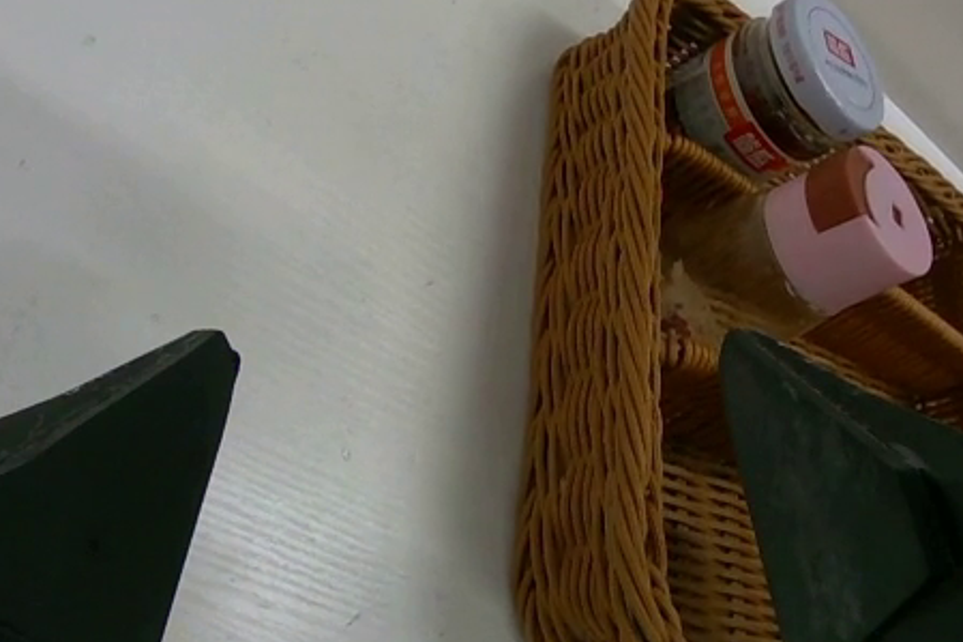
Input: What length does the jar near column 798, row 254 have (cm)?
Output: roughly 7.7 cm
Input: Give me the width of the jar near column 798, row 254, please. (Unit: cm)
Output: roughly 4.5 cm
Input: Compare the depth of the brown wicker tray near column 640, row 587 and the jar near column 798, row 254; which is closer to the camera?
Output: the brown wicker tray
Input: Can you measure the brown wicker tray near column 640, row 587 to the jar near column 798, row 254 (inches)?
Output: roughly 4.6 in
